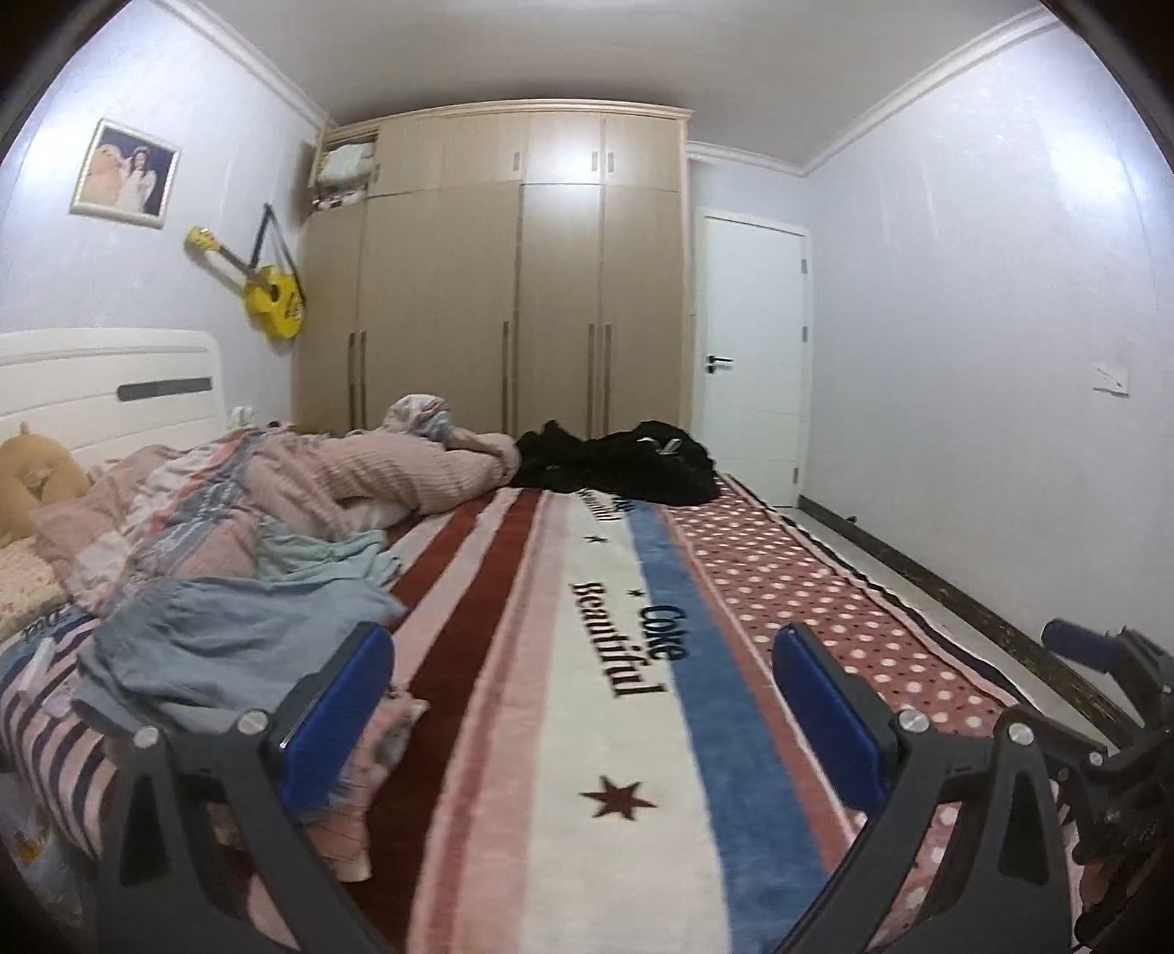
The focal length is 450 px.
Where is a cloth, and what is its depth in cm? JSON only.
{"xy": [633, 465], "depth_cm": 120.1}
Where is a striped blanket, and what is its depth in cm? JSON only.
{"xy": [609, 776], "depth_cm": 32.6}
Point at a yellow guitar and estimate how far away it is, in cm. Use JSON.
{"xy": [275, 299], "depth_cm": 174.0}
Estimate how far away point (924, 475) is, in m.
1.72
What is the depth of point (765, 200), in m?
2.48
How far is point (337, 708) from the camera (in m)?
0.08
